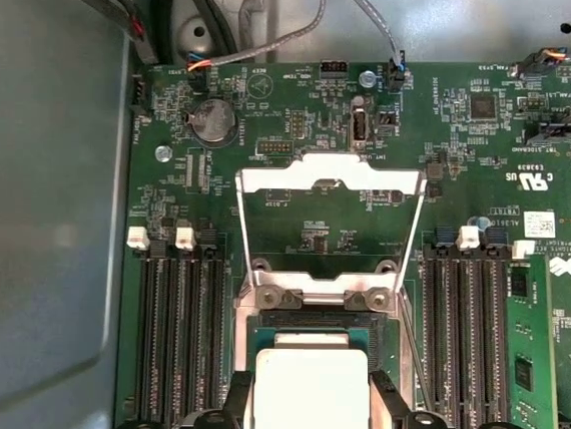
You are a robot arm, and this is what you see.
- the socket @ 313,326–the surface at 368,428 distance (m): 0.043
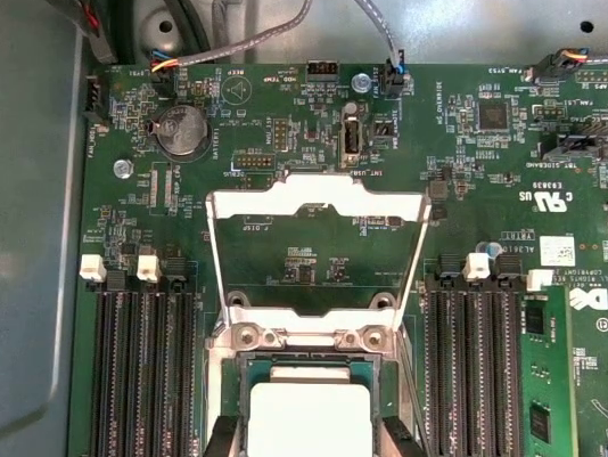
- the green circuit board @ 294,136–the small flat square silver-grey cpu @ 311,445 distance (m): 0.116
